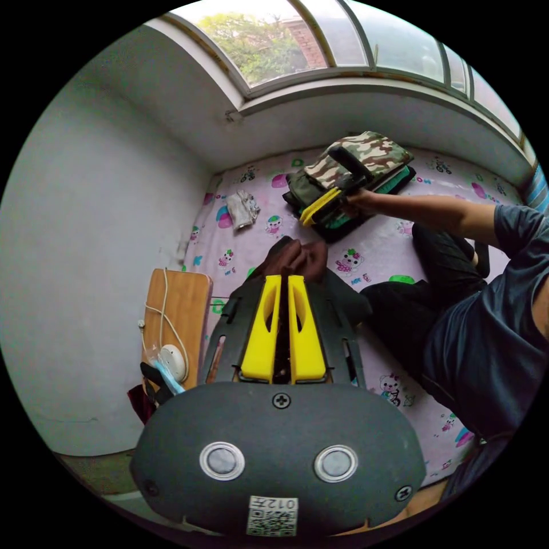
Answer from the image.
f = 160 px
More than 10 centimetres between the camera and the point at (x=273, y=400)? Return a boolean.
false
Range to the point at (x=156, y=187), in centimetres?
103.6 centimetres
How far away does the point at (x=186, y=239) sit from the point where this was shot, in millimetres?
1441 millimetres
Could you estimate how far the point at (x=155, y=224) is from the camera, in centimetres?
110.6 centimetres
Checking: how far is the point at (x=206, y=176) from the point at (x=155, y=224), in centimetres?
84.4 centimetres
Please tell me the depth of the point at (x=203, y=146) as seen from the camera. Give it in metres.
1.179 metres
